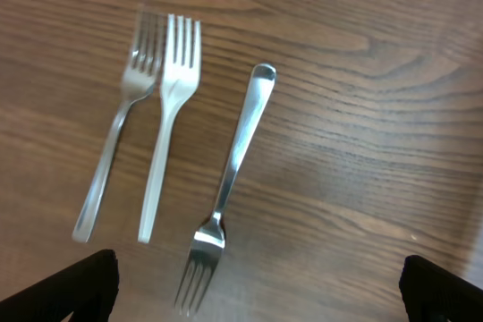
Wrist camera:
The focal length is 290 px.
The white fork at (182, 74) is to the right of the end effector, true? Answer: No
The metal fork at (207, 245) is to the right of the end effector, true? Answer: No
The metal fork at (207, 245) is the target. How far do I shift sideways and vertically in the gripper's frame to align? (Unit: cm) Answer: left by 4.1, down by 8.5
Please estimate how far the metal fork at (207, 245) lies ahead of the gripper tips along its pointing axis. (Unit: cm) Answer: 10.3
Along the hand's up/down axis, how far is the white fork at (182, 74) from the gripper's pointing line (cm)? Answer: up by 3.6
